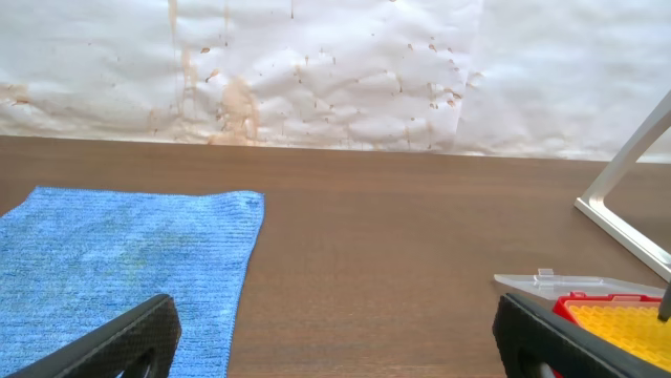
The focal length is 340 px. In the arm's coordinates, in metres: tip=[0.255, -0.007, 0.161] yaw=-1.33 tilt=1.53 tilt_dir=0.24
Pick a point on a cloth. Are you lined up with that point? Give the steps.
Cloth: pixel (103, 248)
Going straight down, the gripper lands: below the image
Offset right in the image ≈ -0.242 m
Offset up in the image ≈ 0.201 m
Image right, in the arm's axes = (cos(yaw), sin(yaw)) = (cos(-1.33), sin(-1.33)) = (0.238, -0.971)
Image up, in the arm's axes = (-sin(yaw), cos(yaw)) = (0.971, 0.238)
Move = offset right * image right + offset up * image up = -0.242 * (0.238, -0.971) + 0.201 * (0.971, 0.238) = (0.138, 0.283) m
Goal = tip + move = (0.255, -0.007) + (0.138, 0.283) = (0.393, 0.276) m
Length of the move = sqrt(0.138^2 + 0.283^2) = 0.315 m
Lined up (within 0.02 m)? 0.315 >= 0.02, so no
